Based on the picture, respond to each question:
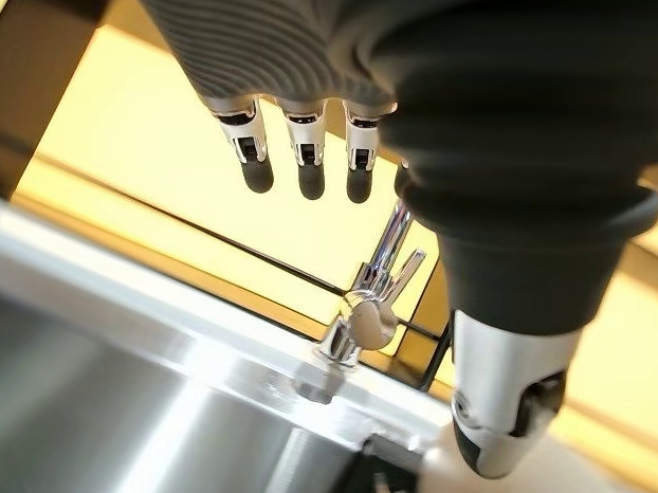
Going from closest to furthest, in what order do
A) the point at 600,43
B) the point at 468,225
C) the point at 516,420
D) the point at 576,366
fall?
the point at 600,43 → the point at 468,225 → the point at 516,420 → the point at 576,366

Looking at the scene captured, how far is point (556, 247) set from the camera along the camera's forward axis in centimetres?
6.3

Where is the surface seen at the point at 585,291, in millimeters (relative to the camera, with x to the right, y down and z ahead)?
(56, 10, 71)

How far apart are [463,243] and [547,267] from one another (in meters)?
0.018

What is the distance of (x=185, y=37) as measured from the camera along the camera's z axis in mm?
75

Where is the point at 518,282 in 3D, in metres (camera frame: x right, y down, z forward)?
(0.042, 0.008, 0.073)

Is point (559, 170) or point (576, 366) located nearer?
point (559, 170)

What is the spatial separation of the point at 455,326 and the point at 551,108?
0.213 feet

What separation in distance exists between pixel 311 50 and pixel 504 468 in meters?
0.157

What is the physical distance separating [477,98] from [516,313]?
0.053 m

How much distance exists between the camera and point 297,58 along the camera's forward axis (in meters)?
0.073

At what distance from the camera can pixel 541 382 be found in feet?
0.308

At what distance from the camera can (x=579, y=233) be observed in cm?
5.9

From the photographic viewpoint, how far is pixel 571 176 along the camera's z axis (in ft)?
0.176

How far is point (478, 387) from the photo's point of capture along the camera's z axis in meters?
0.103

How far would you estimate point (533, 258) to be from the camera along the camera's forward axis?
0.223 ft

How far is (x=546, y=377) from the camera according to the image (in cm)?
9.3

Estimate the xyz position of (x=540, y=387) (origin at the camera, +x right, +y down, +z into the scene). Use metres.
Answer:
(0.063, 0.042, 0.096)

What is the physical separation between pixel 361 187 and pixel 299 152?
0.036 meters

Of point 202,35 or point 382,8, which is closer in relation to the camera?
point 382,8

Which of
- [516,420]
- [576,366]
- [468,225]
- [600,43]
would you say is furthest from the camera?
[576,366]

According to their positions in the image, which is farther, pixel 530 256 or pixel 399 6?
pixel 530 256

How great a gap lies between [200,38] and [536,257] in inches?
3.32
